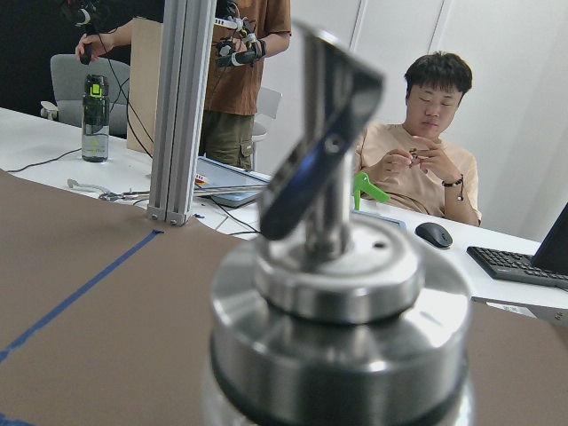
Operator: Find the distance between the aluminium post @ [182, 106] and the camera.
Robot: The camera is 587 mm from the aluminium post @ [182, 106].
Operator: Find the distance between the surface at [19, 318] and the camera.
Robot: The camera is 414 mm from the surface at [19, 318].
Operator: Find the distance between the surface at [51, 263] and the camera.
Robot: The camera is 510 mm from the surface at [51, 263].
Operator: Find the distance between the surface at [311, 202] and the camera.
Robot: The camera is 145 mm from the surface at [311, 202].
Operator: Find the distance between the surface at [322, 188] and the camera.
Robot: The camera is 144 mm from the surface at [322, 188].
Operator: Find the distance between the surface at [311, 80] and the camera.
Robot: The camera is 136 mm from the surface at [311, 80].
